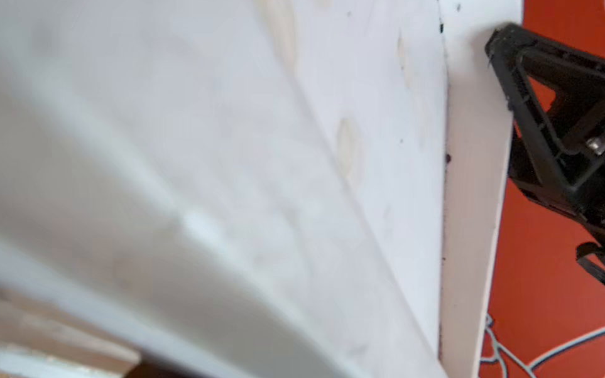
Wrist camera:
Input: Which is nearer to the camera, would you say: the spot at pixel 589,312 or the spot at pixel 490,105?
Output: The spot at pixel 490,105
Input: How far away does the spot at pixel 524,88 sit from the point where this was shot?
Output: 223 mm
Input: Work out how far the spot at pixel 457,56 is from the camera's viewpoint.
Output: 244 mm
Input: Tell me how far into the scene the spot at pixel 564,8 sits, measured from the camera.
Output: 495 mm
